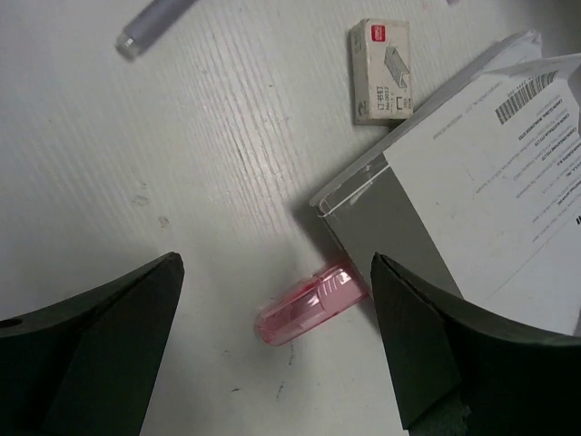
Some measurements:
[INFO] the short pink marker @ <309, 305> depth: 7.7 inches
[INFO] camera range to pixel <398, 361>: 4.5 inches
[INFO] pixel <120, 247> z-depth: 6.8 inches
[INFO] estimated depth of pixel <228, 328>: 7.6 inches
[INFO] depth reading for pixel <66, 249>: 6.6 inches
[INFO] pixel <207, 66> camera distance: 7.1 inches
